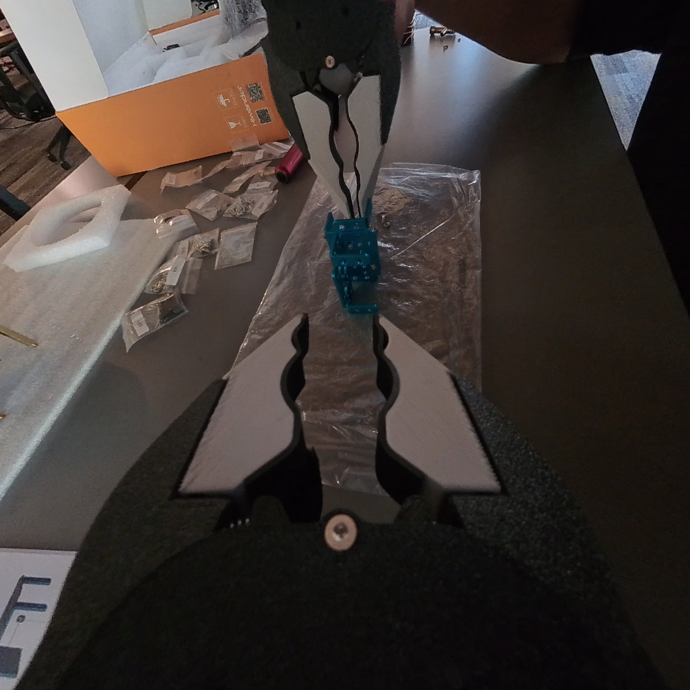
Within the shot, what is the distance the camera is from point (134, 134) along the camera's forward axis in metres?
0.388

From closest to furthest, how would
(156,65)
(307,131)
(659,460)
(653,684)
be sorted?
(653,684) < (659,460) < (307,131) < (156,65)

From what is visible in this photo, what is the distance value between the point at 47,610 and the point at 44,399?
15.1cm

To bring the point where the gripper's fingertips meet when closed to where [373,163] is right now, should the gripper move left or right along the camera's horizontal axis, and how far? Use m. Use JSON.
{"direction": "right", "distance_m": 0.023}

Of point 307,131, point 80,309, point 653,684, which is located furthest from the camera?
point 80,309

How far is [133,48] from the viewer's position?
494mm

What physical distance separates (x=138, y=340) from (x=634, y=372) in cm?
36.0

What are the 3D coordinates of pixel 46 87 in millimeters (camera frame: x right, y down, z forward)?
(-362, -311, 351)

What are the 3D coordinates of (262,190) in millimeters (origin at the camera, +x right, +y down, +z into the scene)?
(-96, -180, 337)

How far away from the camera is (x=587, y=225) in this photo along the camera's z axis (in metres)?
0.224

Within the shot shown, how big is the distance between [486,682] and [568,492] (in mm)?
144

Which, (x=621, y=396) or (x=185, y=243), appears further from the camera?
(x=185, y=243)

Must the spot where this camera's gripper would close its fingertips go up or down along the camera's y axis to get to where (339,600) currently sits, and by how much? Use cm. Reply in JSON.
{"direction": "down", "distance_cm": 5.3}

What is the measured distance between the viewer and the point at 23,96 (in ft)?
7.550

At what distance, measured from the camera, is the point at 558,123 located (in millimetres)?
294

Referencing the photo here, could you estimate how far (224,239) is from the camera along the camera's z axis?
0.306 m

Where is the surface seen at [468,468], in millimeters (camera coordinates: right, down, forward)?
(28, 28, 67)

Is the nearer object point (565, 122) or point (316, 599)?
point (316, 599)

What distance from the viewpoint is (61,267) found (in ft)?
1.095

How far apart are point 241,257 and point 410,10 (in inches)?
9.34

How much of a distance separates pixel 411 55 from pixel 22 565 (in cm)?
72.0

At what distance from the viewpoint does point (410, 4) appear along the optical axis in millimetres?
222

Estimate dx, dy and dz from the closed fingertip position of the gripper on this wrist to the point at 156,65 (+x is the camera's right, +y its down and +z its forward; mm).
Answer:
(-324, -467, 345)

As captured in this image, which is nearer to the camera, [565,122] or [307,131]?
[307,131]

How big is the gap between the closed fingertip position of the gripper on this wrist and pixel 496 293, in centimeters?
12.6

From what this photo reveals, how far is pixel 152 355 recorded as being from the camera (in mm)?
244

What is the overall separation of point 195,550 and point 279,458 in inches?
0.90
